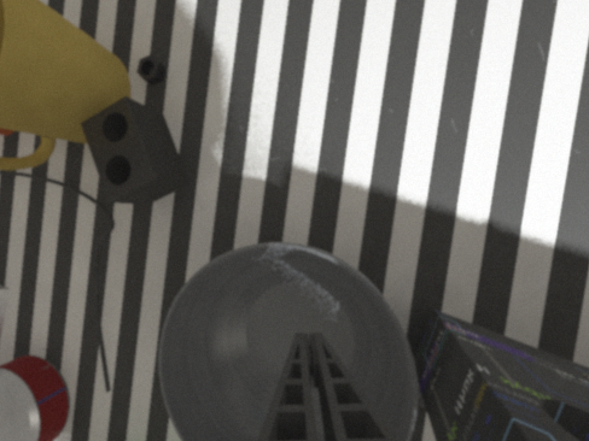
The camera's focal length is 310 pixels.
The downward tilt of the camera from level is 77°.
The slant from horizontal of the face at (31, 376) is 90°.
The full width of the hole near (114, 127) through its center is 2.2 cm.
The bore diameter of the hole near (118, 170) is 2.2 cm.
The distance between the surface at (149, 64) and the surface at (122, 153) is 9.3 cm.
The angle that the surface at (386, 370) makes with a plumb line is 37°.
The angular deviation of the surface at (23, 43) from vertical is 1°.
